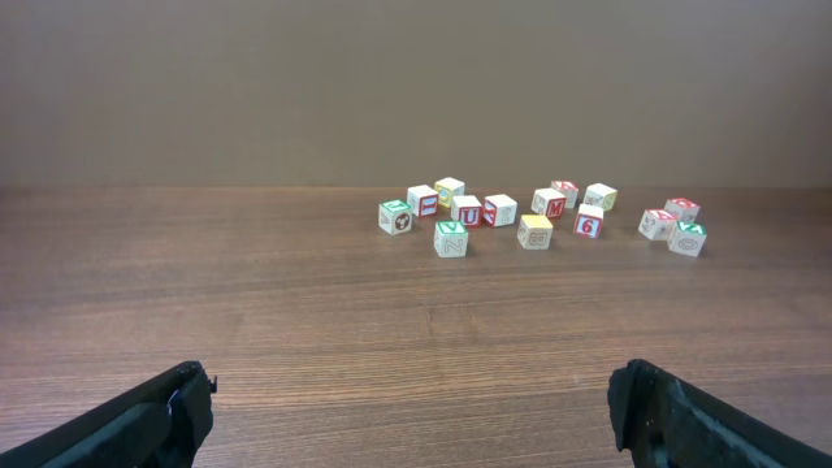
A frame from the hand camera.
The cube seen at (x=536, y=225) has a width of 37 millimeters.
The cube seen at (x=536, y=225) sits 486 millimeters from the camera.
